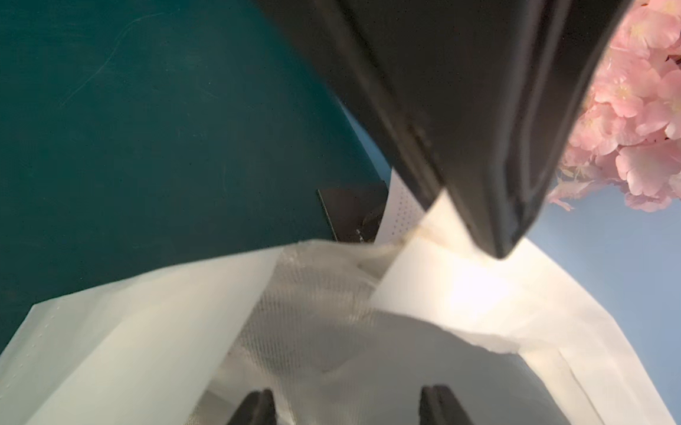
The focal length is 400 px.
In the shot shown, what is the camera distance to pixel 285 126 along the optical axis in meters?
0.55

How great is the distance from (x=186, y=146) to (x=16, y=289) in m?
0.20

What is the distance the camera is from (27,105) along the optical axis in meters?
0.33

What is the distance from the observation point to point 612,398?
0.16 meters

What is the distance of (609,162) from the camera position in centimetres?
31.4

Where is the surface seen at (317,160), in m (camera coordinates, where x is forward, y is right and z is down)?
(0.568, -0.033, -0.072)

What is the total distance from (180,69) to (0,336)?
0.31 meters

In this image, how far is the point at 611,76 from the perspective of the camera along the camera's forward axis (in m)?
0.27

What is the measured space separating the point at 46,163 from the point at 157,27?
22.0 centimetres

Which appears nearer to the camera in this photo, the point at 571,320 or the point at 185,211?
the point at 571,320

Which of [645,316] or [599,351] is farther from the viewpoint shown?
[645,316]

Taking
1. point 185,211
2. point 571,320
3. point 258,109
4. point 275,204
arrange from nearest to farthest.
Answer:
point 571,320 → point 185,211 → point 275,204 → point 258,109

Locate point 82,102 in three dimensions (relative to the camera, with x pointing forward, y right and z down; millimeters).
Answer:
(365, -241, -97)

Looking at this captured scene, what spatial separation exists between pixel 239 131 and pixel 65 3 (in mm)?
210

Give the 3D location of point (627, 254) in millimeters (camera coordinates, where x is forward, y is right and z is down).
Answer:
(491, 352, 47)

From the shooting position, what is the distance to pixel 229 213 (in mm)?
429

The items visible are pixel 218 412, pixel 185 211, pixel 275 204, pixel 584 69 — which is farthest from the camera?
pixel 275 204

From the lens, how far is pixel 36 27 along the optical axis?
0.36 metres

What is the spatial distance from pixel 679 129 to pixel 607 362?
17.8cm

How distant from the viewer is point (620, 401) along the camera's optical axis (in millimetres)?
158

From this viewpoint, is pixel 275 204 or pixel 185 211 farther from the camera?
pixel 275 204

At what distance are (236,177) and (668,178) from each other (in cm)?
39.6

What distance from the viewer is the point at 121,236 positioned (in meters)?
0.34
